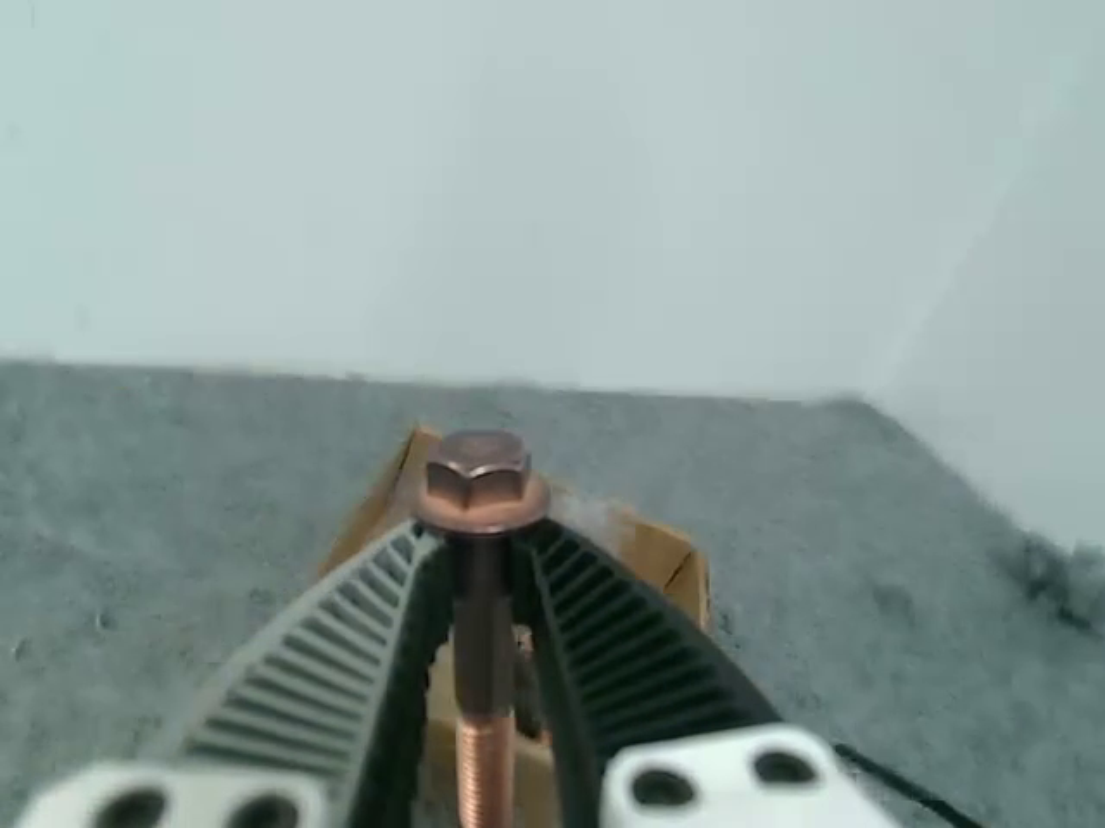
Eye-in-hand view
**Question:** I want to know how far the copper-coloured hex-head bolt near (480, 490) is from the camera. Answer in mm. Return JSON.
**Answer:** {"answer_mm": 116}

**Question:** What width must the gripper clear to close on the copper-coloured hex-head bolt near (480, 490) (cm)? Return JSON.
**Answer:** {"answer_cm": 1.9}

